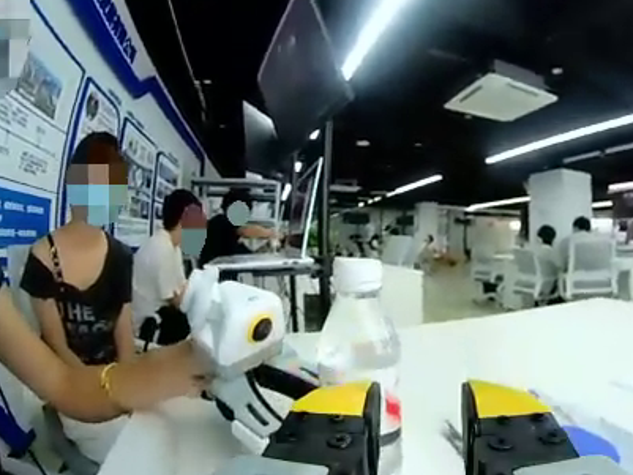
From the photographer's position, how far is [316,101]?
86.3 centimetres

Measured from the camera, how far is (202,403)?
36.0 centimetres

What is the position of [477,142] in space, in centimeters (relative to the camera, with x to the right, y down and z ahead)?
(240.2, -148.0, 456.0)

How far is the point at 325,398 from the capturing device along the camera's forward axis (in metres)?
0.096

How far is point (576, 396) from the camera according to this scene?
0.917 feet

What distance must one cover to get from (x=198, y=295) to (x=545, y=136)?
4877mm

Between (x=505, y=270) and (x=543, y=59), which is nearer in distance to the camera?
(x=543, y=59)

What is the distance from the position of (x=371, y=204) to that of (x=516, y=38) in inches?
135.11

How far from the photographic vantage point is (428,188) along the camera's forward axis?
16.628 ft

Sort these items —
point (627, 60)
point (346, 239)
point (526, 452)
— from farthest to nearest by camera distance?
point (346, 239) > point (627, 60) > point (526, 452)

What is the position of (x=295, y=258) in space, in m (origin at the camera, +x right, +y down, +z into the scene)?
(-0.050, 0.048, 0.802)

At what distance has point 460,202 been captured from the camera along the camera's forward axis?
4.908m

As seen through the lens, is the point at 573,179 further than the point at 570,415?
Yes

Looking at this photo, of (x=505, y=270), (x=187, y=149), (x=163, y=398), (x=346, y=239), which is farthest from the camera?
(x=346, y=239)

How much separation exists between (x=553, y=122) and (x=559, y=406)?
15.208ft

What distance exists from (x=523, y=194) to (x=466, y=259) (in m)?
1.434

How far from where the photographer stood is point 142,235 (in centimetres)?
315.7

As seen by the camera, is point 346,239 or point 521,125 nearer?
point 521,125

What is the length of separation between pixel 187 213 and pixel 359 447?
1.854 meters

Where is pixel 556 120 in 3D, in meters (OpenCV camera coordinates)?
(3.048, -1.593, 3.382)

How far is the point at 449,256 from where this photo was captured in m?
4.860

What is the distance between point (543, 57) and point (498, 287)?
285.3 cm

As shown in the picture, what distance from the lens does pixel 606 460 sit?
0.039 meters
